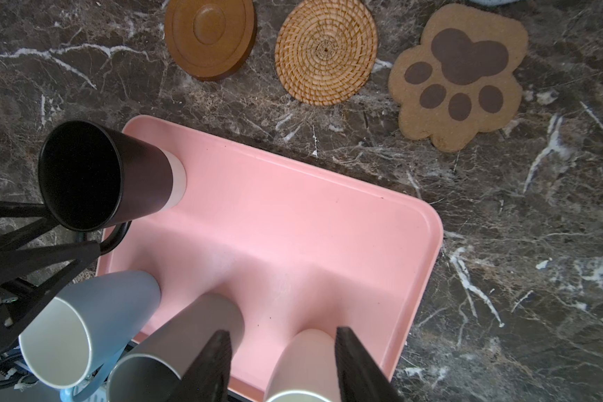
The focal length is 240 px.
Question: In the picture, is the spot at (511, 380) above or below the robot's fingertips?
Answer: below

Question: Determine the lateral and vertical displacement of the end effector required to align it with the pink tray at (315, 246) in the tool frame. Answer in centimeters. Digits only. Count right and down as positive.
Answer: [3.8, 6.8]

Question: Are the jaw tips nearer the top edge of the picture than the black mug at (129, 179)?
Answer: no

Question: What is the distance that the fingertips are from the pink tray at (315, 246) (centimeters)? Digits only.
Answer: 17.4

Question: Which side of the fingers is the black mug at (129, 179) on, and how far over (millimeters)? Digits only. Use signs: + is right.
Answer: -128

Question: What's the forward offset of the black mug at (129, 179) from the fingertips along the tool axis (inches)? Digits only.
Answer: 5.0

